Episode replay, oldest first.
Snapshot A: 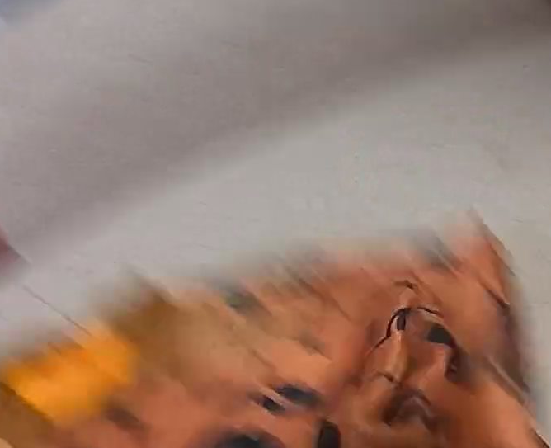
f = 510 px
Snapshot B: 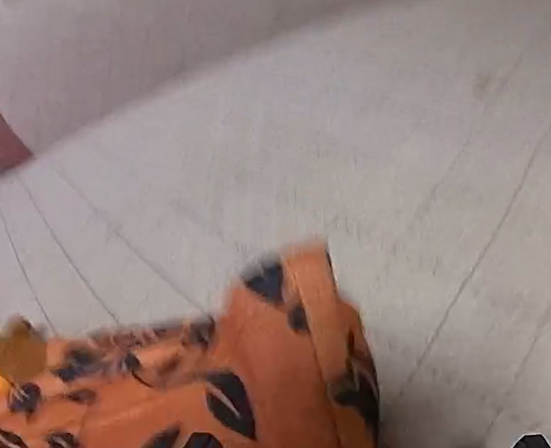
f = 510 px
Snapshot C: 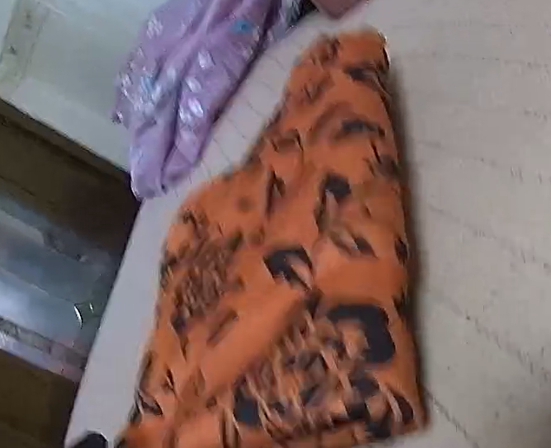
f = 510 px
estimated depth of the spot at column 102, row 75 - 120.1 cm
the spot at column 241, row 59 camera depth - 73.0 cm
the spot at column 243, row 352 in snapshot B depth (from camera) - 15.0 cm
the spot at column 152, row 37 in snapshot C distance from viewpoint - 93.3 cm
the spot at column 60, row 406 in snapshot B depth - 20.0 cm
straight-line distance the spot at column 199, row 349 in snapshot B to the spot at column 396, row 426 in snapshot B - 7.6 cm
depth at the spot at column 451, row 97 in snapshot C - 29.9 cm
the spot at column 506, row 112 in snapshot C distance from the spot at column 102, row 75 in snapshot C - 115.6 cm
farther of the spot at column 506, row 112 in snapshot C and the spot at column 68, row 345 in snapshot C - the spot at column 68, row 345 in snapshot C
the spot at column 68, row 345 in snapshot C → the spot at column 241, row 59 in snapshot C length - 80.0 cm
